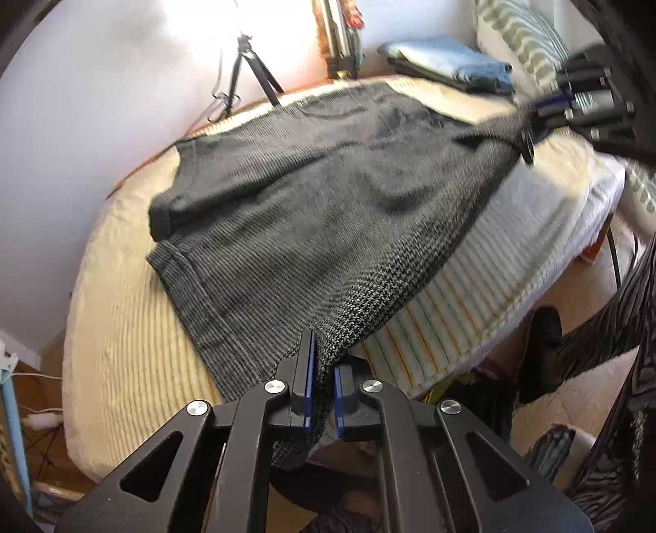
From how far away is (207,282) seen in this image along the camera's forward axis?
177mm

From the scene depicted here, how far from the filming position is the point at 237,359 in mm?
141

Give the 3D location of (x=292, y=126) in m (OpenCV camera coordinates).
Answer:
(-0.043, -0.205, 0.307)

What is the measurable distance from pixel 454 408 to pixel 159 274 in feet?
0.768

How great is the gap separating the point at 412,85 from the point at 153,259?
0.562 meters

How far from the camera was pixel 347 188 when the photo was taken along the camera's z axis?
198 mm

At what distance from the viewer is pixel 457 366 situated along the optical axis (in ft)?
0.396

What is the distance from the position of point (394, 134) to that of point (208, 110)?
0.473m

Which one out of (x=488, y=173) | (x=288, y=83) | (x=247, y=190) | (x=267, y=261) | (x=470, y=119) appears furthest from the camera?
(x=288, y=83)

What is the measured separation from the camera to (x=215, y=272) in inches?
7.12

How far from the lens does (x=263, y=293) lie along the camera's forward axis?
0.539ft

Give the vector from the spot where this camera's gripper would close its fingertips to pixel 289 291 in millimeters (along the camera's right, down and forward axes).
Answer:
(-22, -22, 31)

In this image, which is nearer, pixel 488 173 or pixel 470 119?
pixel 488 173

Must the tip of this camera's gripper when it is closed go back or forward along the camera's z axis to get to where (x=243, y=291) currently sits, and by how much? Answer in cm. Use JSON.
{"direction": "forward", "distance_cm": 3.7}

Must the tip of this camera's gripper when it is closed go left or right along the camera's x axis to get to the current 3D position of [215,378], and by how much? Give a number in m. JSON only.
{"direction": "left", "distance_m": 0.067}

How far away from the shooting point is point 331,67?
1.478ft

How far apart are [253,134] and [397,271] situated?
0.315 metres

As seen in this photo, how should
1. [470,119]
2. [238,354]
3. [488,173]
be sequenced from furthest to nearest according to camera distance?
[470,119] > [238,354] > [488,173]

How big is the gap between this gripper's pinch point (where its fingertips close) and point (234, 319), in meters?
0.064

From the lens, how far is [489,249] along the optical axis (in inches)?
6.20

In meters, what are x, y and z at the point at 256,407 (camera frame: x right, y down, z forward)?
(-0.020, 0.040, 0.065)

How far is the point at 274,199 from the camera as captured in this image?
0.210 metres

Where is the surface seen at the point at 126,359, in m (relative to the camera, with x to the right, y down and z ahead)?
(-0.173, 0.077, 0.161)

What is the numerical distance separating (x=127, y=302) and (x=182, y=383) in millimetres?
125

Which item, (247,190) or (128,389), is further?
(247,190)

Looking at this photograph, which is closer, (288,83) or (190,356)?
(190,356)

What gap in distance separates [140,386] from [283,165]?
23.8cm
